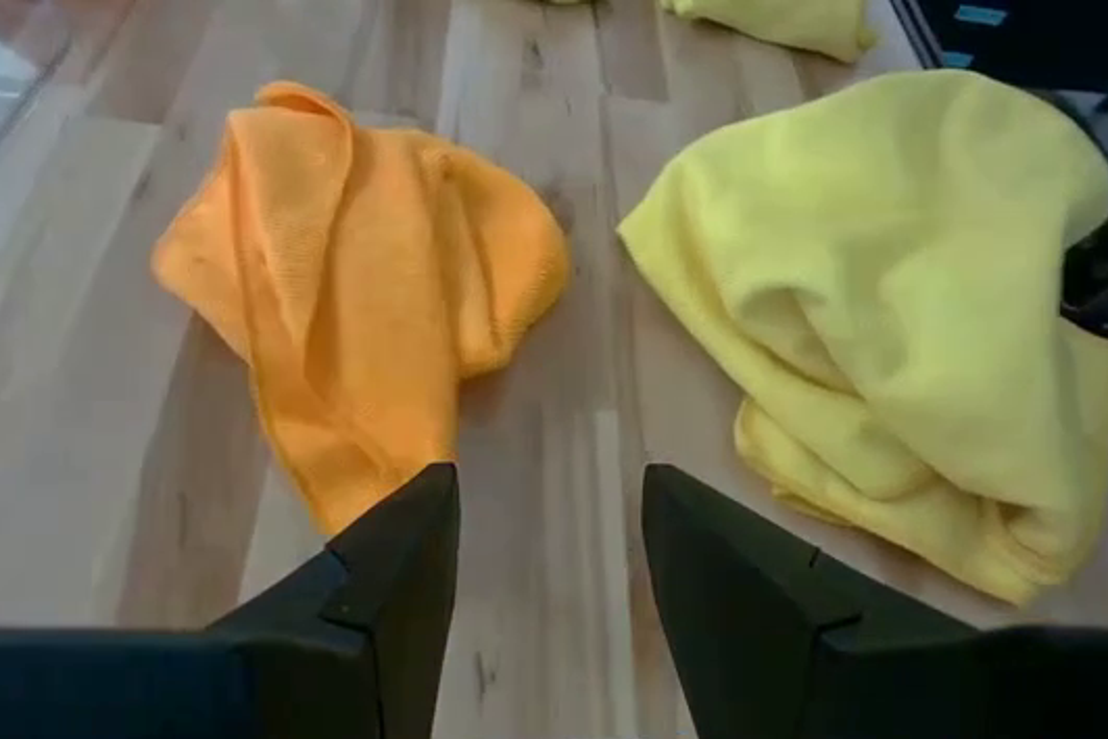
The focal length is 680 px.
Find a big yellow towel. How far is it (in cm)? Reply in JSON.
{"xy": [889, 314], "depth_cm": 23.5}
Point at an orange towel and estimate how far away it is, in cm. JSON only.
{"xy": [355, 282], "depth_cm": 26.0}
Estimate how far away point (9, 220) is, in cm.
28.8
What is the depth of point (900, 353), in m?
0.231
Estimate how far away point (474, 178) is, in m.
0.314
